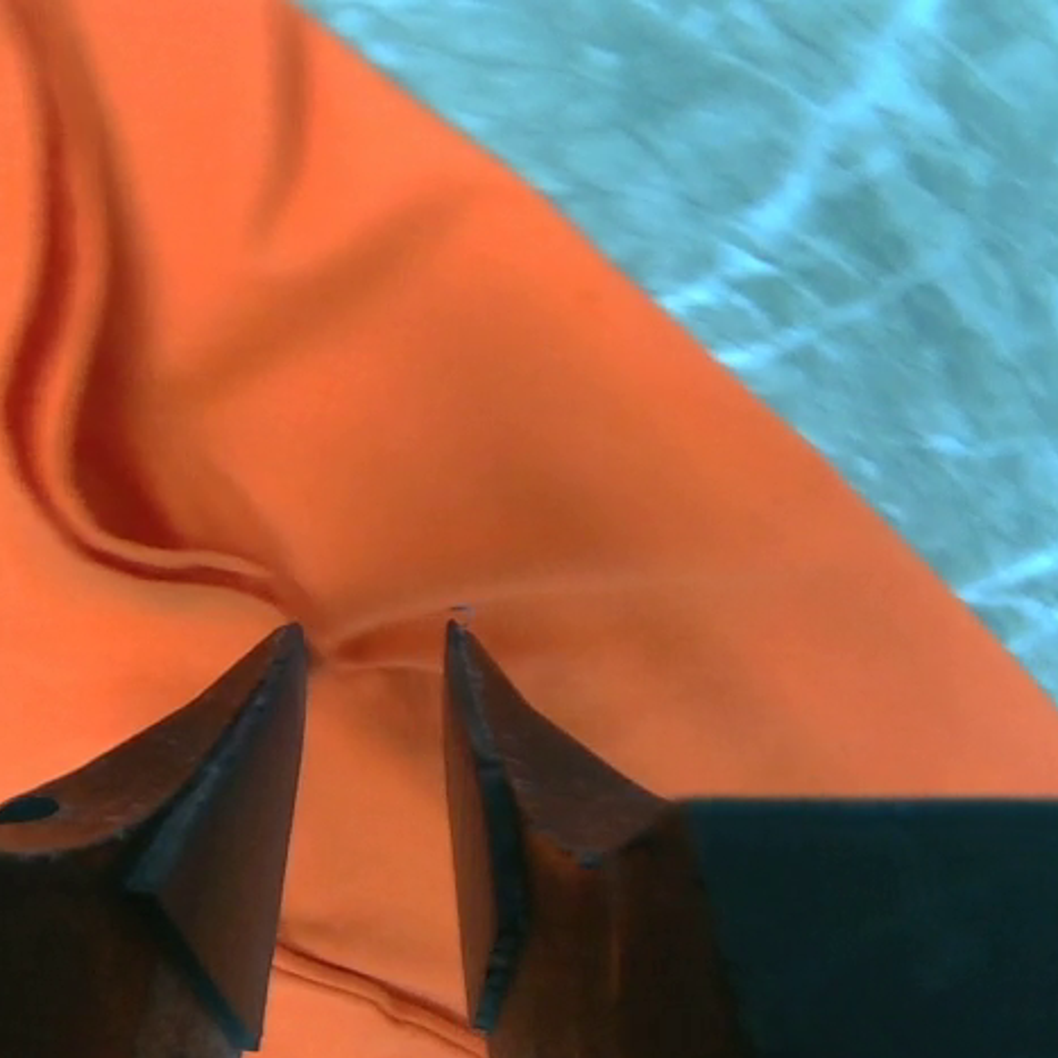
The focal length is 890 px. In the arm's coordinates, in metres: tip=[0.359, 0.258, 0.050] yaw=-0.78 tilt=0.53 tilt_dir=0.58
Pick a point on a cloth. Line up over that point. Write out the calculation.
Cloth: at (105, 340)
Where the gripper would land: (361, 594)
Error right in the picture ~ -0.041 m
Error up in the picture ~ 0.049 m
Picture right, in the arm's axes = (cos(yaw), sin(yaw)) = (cos(-0.78), sin(-0.78)) = (0.711, -0.703)
Picture up, in the arm's axes = (-sin(yaw), cos(yaw)) = (0.703, 0.711)
Move = error right * picture right + error up * picture up = -0.041 * (0.711, -0.703) + 0.049 * (0.703, 0.711) = (0.005, 0.064) m
Goal = tip + move = (0.359, 0.258) + (0.005, 0.064) = (0.364, 0.322) m
Length of the move = sqrt(0.005**2 + 0.064**2) = 0.064 m
Already lined up (within 0.02 m)? 0.064 >= 0.02, so no
